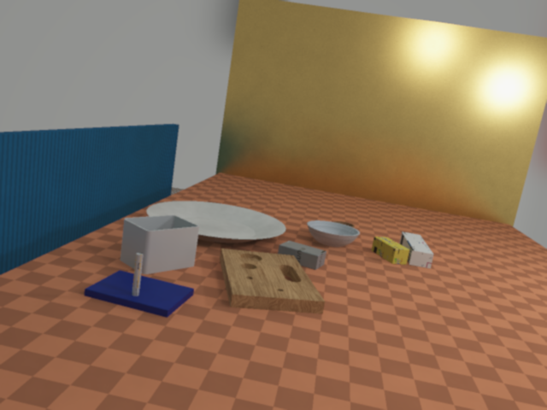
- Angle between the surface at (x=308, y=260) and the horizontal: 90 deg
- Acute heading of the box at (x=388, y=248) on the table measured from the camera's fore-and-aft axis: 22 deg
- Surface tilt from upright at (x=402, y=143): 0 deg
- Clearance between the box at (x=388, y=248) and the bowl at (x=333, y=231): 3 centimetres
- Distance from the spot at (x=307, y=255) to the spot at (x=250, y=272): 13 centimetres
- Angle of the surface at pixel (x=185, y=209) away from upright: 69 deg
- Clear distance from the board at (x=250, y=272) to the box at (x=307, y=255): 1 centimetre
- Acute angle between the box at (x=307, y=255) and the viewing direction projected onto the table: 66 deg
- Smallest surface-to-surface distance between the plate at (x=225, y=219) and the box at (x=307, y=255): 3 centimetres
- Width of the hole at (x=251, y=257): 3 centimetres
